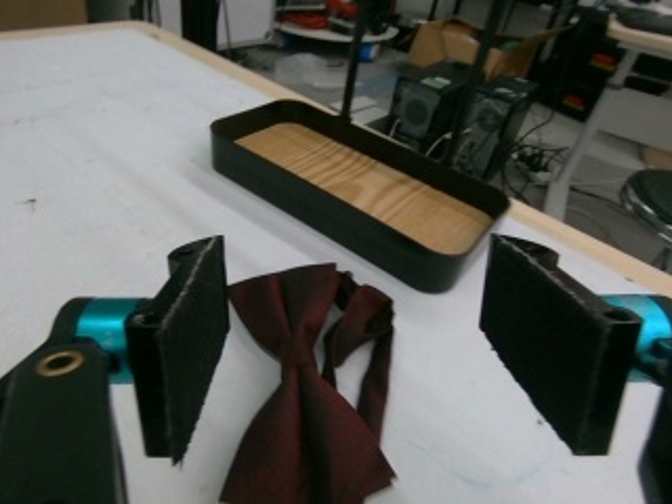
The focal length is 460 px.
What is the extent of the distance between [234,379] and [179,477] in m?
0.046

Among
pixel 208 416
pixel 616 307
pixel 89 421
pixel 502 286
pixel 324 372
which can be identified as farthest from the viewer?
pixel 324 372

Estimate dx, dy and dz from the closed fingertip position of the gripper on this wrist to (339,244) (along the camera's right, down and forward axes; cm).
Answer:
(0.0, -1.1, 17.2)

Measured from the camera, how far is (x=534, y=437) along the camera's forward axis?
204mm

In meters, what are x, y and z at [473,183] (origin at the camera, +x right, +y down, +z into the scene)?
(0.095, -0.047, 0.322)

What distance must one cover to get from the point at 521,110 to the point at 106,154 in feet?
5.346

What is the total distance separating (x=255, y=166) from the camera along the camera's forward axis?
0.982ft

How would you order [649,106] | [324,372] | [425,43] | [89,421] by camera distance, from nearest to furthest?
[89,421] < [324,372] < [649,106] < [425,43]

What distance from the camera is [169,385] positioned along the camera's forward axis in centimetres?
6.9

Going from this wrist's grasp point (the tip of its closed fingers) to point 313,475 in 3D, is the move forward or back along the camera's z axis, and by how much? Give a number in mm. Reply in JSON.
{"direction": "forward", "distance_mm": 46}

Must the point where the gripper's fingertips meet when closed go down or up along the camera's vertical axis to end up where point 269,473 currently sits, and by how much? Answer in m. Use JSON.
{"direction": "down", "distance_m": 0.070}

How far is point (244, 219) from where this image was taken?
0.289m

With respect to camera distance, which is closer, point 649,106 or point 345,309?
point 345,309

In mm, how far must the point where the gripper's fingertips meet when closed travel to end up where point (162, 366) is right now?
54

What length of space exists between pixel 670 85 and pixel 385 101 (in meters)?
1.242

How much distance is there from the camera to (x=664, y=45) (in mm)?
1064

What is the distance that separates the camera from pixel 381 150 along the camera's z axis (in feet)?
1.162

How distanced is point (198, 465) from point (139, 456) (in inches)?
0.87

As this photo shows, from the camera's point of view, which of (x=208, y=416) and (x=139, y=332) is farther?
(x=208, y=416)

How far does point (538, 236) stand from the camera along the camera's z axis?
337 mm

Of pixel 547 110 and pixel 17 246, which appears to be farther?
pixel 547 110

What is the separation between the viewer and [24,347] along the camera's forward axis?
0.191m

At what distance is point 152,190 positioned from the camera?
29.8 centimetres

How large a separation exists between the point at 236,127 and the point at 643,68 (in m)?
2.422

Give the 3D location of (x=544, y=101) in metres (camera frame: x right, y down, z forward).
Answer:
(1.138, -0.823, 2.560)

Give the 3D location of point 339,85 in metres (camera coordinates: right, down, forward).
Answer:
(0.012, -0.870, 2.380)
